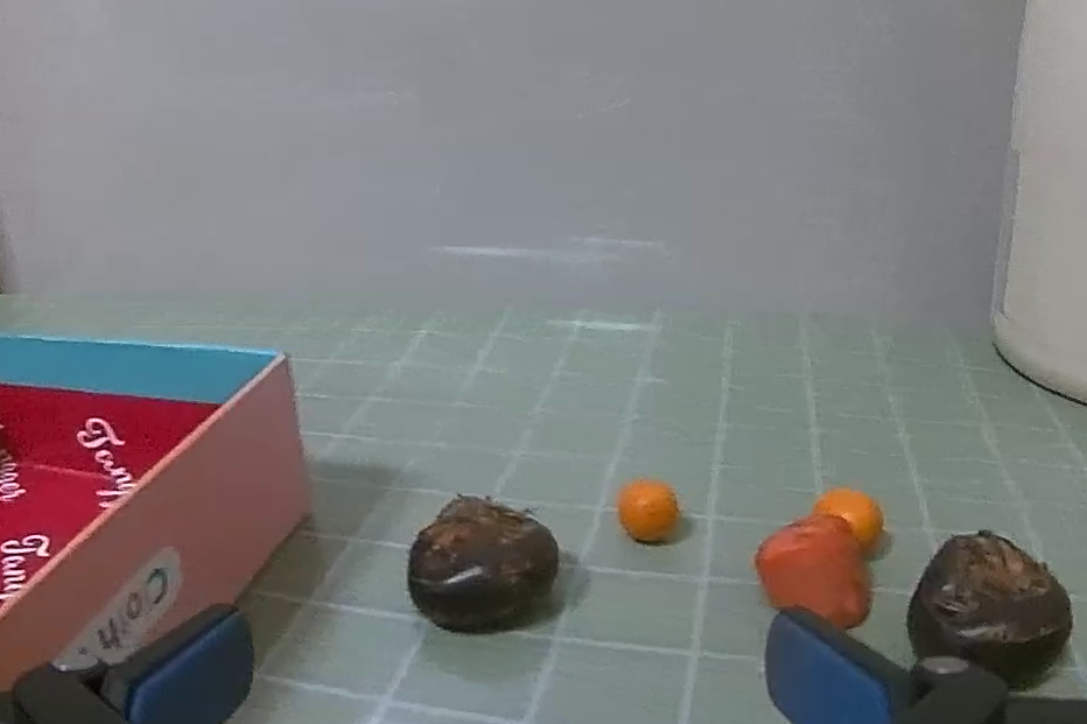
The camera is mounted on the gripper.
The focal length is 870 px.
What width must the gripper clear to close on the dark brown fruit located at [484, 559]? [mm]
I'd put it at 39 mm.
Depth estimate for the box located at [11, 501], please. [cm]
Estimated at 29.0 cm.
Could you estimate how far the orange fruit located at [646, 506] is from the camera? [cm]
It's 25.7 cm away.
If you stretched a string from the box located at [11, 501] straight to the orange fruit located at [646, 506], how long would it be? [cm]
Roughly 23.4 cm.
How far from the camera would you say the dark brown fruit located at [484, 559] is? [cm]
The depth is 22.4 cm.
